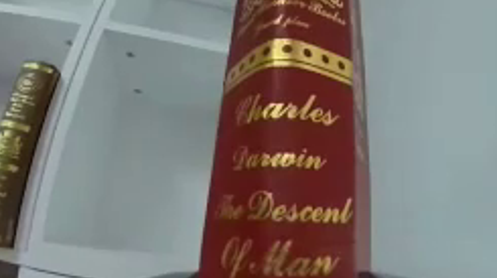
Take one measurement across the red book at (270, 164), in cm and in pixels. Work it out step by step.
Physical size: about 4.4 cm
Edge pixels: (216, 162), (366, 170)
Size in pixels = sqrt((366 - 216)^2 + (170 - 162)^2) = 150 px
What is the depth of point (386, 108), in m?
0.760
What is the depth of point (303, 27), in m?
0.092
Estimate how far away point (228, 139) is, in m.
0.092
